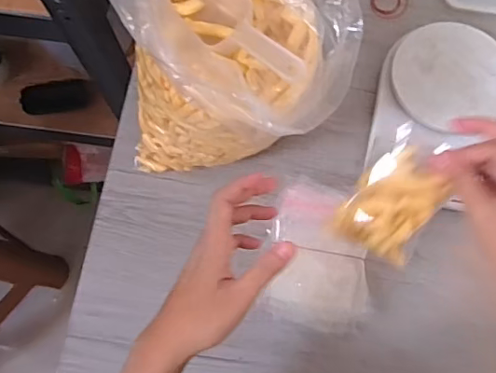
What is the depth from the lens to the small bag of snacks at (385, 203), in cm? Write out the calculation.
Opposite edges: (410, 122), (335, 232)
Actual span parallel to the image plane ≈ 10.1 cm
Span in pixels = √((410 - 335)² + (232 - 122)²) = 133 px
Focal length ≈ 520 px
Depth = focal length × actual span / span in pixels = 520 × 10.1 / 133 = 39.5 cm
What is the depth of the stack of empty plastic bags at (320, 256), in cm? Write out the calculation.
Opposite edges: (317, 183), (318, 329)
Actual span parallel to the image plane ≈ 15.3 cm
Span in pixels = √((318 - 317)² + (329 - 183)²) = 146 px
Depth = focal length × actual span / span in pixels = 520 × 15.3 / 146 = 54.5 cm
